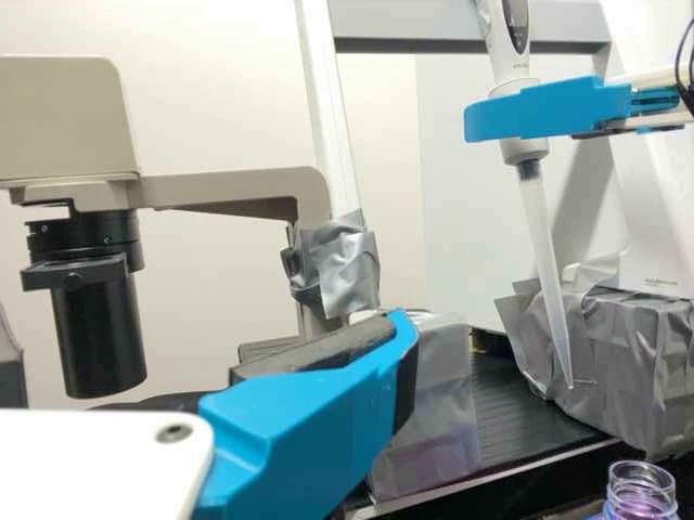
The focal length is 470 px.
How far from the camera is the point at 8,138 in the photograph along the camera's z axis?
253mm

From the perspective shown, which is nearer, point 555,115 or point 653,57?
point 555,115

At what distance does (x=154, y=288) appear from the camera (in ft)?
3.305

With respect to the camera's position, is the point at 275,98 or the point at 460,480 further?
the point at 275,98

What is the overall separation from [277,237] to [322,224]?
0.767 m

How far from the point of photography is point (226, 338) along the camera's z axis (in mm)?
1058

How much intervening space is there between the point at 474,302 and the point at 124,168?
0.482 meters

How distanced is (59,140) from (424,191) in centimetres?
51.3

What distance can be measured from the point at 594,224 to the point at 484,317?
0.193m

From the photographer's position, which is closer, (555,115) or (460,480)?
(555,115)

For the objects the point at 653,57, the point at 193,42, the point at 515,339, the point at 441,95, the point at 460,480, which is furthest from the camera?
the point at 193,42

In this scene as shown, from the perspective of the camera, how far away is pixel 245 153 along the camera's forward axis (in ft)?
3.306

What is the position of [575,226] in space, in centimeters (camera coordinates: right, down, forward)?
(23.8, -3.5, 49.8)

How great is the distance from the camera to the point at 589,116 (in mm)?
291

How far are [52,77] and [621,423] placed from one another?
0.463 m

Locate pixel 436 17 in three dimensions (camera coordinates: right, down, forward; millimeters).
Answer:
(70, -192, 376)

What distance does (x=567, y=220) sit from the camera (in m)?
0.505

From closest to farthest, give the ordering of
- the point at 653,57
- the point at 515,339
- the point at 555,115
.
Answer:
the point at 555,115 < the point at 653,57 < the point at 515,339

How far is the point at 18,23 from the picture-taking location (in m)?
0.882

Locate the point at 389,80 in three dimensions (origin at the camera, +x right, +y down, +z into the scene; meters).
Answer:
(0.101, -0.426, 1.125)

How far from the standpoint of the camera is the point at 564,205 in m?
0.506

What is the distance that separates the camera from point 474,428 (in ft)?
1.134

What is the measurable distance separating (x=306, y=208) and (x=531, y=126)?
0.515 ft
